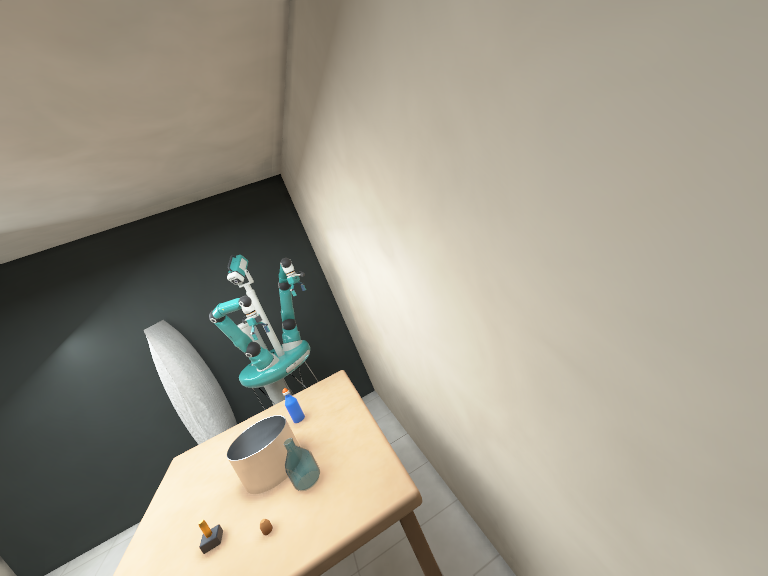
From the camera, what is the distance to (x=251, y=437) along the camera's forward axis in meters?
1.45

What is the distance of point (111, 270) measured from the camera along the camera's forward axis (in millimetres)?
2464

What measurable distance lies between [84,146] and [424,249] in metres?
1.45

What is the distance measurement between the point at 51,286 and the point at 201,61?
241.6 cm

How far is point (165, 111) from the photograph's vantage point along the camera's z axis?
4.049 feet

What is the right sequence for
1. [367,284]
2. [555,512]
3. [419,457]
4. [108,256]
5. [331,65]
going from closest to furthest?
[555,512] → [331,65] → [367,284] → [419,457] → [108,256]

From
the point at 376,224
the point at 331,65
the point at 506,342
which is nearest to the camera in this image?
the point at 506,342

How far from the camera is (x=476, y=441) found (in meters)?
1.08

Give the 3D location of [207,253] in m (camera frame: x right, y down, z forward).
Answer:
(-1.503, -0.294, 2.670)

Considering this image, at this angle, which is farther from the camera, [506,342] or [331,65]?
[331,65]

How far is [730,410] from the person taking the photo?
1.076 feet

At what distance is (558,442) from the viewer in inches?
25.12

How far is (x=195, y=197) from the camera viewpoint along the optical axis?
2.51 metres

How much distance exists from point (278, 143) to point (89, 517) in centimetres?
332.8

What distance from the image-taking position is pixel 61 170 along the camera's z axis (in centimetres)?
135.9

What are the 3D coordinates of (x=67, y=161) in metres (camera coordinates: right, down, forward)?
(-1.321, -0.528, 1.309)

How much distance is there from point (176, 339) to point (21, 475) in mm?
1520

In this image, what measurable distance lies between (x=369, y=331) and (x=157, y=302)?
6.051ft

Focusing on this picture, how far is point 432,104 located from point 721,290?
0.47 m

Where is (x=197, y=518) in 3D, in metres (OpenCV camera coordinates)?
(-0.750, 0.927, 1.261)

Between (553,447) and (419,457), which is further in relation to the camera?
(419,457)

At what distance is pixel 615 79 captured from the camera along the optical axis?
0.977 feet

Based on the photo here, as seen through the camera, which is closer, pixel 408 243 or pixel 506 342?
pixel 506 342
